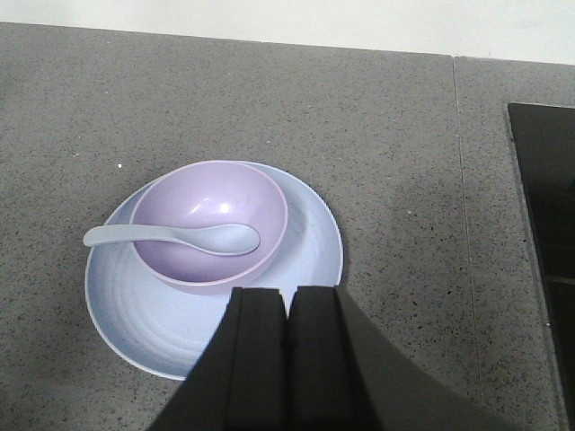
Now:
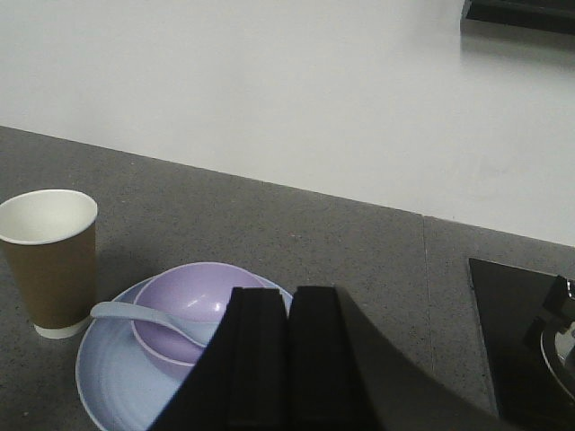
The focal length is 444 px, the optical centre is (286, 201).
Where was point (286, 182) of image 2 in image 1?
[287, 39]
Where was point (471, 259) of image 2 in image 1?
[510, 105]
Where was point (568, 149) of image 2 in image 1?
out of view
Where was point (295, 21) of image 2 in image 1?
out of view
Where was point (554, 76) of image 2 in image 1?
out of view
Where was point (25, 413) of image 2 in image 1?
[48, 343]
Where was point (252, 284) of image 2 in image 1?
[258, 179]
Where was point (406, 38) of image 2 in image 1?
out of view
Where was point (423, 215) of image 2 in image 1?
[453, 57]
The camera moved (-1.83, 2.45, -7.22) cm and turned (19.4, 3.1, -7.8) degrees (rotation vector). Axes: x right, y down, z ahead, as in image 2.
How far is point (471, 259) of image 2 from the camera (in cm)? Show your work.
Same point in image 1: (510, 105)
Lens distortion: small
With the camera's turn undone = (510, 105) rotated by (-19.4, -3.1, 7.8) degrees = (480, 286)
Shift in y = 286 − 259 = 27 px
Pixels from centre = 286 − 201 = 85 px
Depth = (focal length × move down − pixels from centre × move ahead) / shift = (444 × 2.45 − 85 × (-7.22)) / 27 = (1087.8 − (-613.7)) / 27 = 1701.5 / 27 = 63.0 cm
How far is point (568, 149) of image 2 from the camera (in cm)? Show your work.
Same point in image 1: out of view, so can't triangulate
Depth ≈ 63.7 cm
